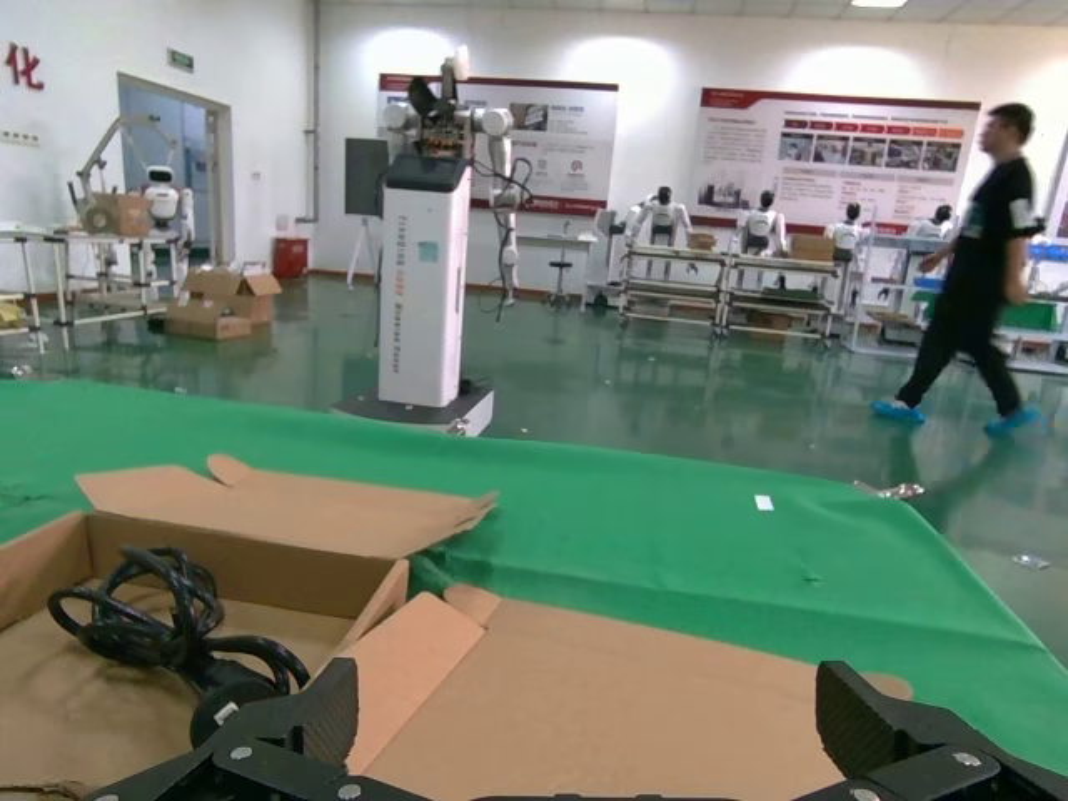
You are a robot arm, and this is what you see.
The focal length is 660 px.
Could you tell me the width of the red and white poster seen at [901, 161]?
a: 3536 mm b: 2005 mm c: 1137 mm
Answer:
c: 1137 mm
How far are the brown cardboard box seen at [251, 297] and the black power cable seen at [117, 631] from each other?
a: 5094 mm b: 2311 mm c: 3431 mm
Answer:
a: 5094 mm
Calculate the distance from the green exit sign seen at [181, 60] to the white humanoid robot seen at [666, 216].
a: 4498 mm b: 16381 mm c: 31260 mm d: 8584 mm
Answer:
a: 4498 mm
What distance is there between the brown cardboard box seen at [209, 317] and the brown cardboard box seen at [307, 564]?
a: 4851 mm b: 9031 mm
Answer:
a: 4851 mm
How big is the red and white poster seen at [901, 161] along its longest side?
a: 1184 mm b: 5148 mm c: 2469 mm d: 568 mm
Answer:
c: 2469 mm
